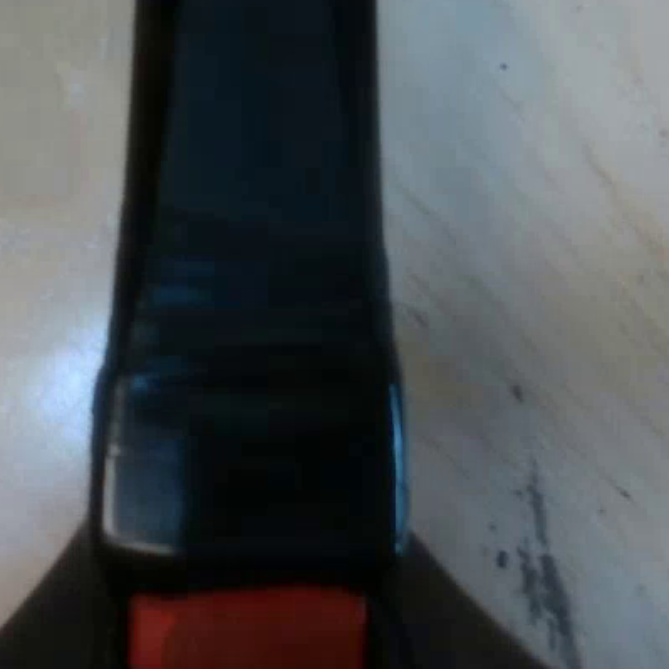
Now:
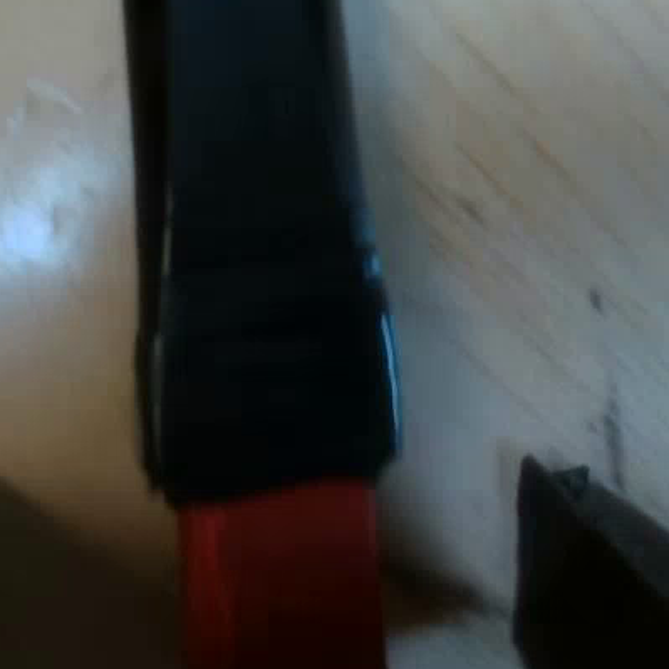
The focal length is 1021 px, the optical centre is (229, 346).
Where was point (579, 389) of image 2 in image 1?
[505, 462]
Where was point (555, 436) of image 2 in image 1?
[487, 499]
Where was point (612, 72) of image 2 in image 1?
[525, 221]
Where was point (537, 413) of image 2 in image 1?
[472, 480]
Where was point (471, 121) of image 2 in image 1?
[418, 254]
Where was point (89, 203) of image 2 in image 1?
hidden
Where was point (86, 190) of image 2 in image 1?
hidden
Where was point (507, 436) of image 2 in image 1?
[448, 497]
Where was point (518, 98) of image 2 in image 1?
[454, 238]
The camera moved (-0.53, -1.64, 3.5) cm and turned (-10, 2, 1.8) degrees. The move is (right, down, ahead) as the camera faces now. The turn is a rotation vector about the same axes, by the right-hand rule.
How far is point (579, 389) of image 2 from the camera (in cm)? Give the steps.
Match in image 1: (505, 462)
Lens distortion: small
Without the rotation = (505, 462) rotated by (10, -2, -1.8) degrees = (467, 275)
Disparity in y = 275 − 389 = -114 px
Pixels from centre = 275 − 346 = -71 px
Depth = (focal length × move down − pixels from centre × move ahead) / disparity = (1021 × (-1.64) − (-71) × 3.5) / (-114) = (-1674.44 − (-248.5)) / (-114) = -1425.94 / (-114) = 12.5 cm
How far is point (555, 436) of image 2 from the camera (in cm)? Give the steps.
Match in image 1: (487, 499)
Lens distortion: small
Without the rotation = (487, 499) rotated by (10, -2, -1.8) degrees = (449, 312)
Disparity in y = 312 − 436 = -124 px
Pixels from centre = 312 − 346 = -34 px
Depth = (focal length × move down − pixels from centre × move ahead) / disparity = (1021 × (-1.64) − (-34) × 3.5) / (-124) = (-1674.44 − (-119)) / (-124) = -1555.44 / (-124) = 12.5 cm
